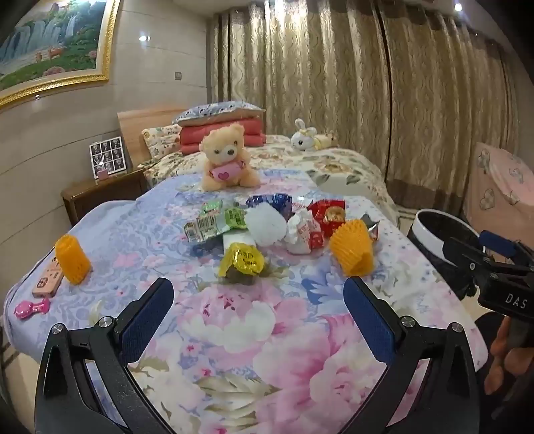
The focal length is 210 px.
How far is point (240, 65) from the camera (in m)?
1.735
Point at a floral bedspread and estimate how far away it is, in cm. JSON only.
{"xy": [273, 356], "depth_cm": 17.3}
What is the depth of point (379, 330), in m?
0.065
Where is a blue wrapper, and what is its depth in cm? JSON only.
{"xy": [280, 201], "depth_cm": 37.6}
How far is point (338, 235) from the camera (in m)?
0.298
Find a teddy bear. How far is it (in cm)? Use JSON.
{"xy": [227, 168], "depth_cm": 58.9}
